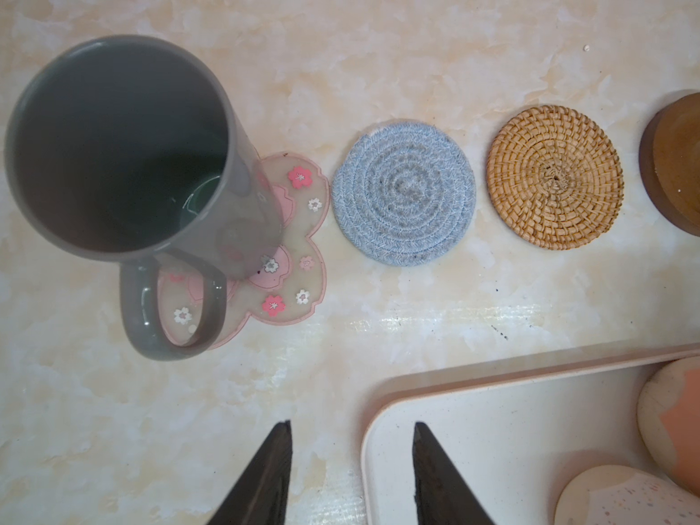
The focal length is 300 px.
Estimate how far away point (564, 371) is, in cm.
21.4
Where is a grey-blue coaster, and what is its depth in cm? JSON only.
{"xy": [404, 180], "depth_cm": 22.7}
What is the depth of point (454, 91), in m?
0.244
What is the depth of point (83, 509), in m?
0.196
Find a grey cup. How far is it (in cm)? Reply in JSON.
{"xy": [125, 133], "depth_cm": 14.5}
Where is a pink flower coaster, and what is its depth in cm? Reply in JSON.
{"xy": [281, 295], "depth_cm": 21.8}
